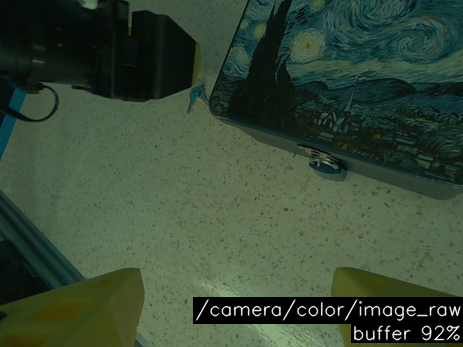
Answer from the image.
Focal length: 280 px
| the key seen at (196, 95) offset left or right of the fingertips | left: 4.3 centimetres |
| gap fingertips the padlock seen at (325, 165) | 13.8 centimetres |
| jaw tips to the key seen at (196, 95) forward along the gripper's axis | 25.9 centimetres |
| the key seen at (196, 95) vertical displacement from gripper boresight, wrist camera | up: 1.3 centimetres |
